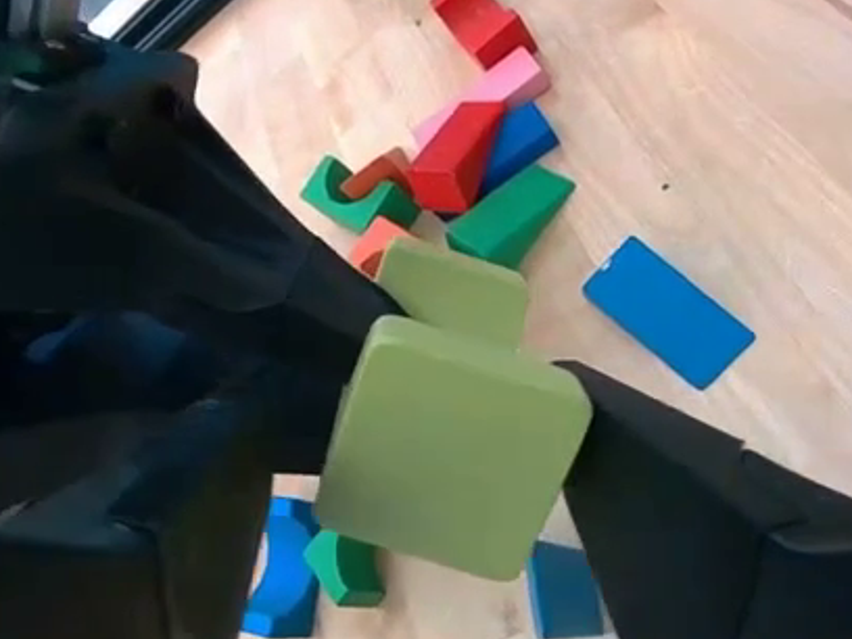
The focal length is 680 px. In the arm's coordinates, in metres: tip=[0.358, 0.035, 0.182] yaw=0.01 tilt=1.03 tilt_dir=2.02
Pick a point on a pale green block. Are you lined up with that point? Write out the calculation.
Pale green block: pixel (445, 445)
Spot straight below the gripper: (420, 398)
Offset right in the image ≈ 0.012 m
Offset up in the image ≈ -0.013 m
Image right, in the arm's axes = (cos(yaw), sin(yaw)) = (cos(0.01), sin(0.01)) = (1.000, 0.010)
Image up, in the arm's axes = (-sin(yaw), cos(yaw)) = (-0.010, 1.000)
Move = offset right × image right + offset up × image up = 0.012 × (1.000, 0.010) + (-0.013) × (-0.010, 1.000) = (0.012, -0.013) m
Target = tip + move = (0.358, 0.035) + (0.012, -0.013) = (0.370, 0.022) m
Length of the move = √(0.012² + (-0.013)²) = 0.018 m
Lined up (within 0.02 m)? 0.018 < 0.02, so yes
